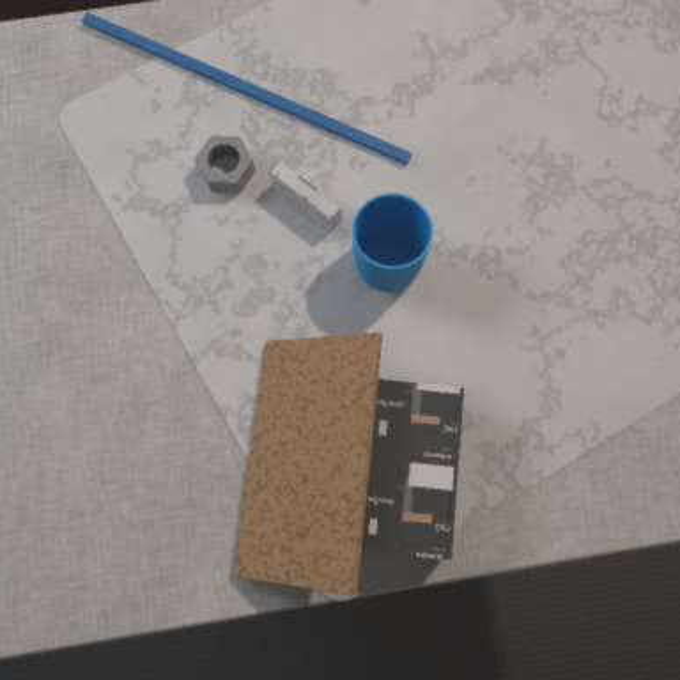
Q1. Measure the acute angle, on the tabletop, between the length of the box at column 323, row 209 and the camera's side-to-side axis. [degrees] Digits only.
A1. 40

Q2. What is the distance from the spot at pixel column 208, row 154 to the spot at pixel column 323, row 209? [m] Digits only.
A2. 0.101

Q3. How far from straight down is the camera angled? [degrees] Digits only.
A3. 14

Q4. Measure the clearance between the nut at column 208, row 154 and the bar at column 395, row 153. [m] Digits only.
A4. 0.043

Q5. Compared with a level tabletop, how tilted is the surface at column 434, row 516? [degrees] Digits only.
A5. 0

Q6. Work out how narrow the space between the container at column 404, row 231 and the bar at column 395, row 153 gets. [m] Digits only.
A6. 0.056

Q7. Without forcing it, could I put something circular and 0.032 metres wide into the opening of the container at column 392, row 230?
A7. Yes.

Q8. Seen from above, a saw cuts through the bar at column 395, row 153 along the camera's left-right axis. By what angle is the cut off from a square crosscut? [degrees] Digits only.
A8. 62

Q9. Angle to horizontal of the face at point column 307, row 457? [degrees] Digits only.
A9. 36

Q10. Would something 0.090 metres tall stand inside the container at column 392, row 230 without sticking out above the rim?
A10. No.

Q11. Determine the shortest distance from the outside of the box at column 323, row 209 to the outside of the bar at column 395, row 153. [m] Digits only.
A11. 0.050

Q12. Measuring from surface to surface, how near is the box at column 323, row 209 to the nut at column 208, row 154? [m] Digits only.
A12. 0.019

